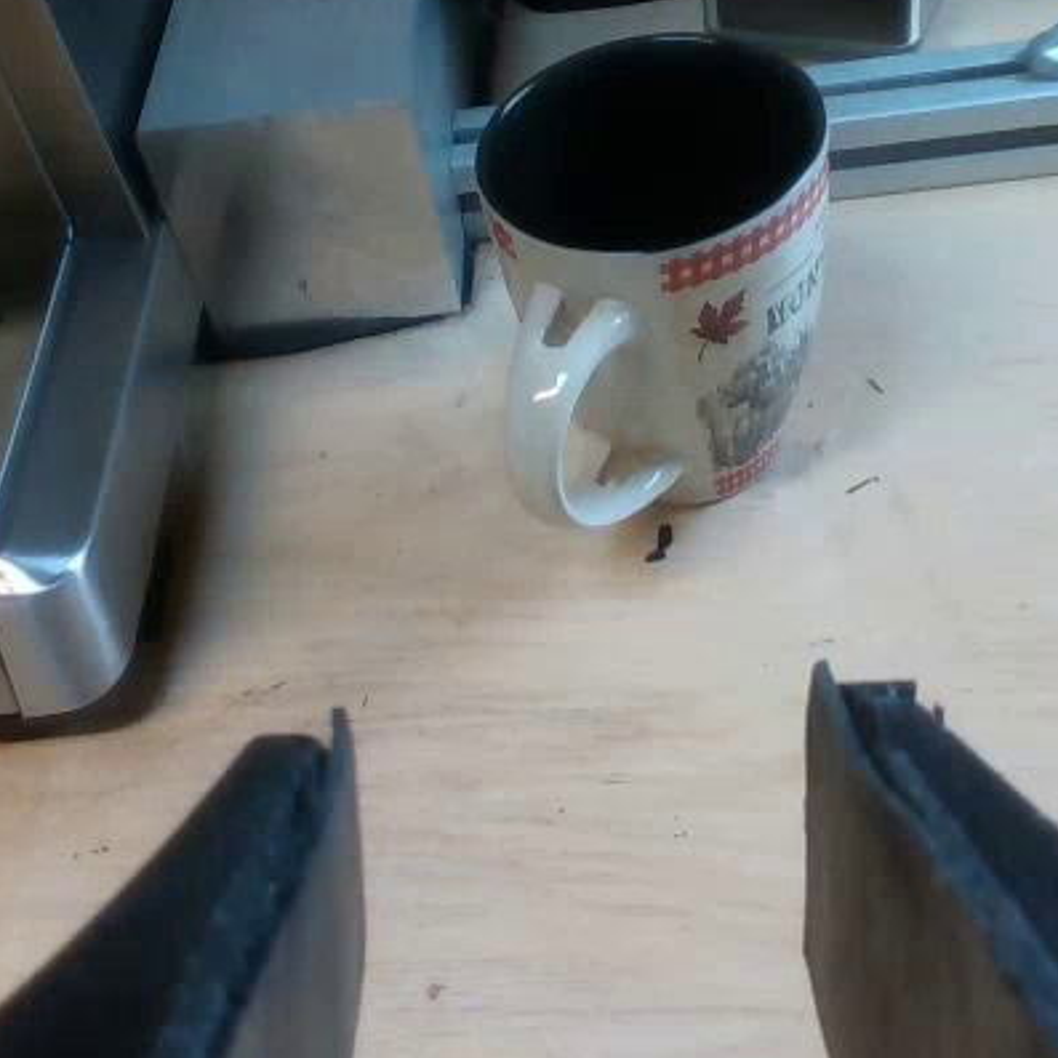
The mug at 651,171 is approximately 73 millimeters in width.
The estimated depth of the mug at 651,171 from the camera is 425 millimeters.
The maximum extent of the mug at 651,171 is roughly 119 millimeters.
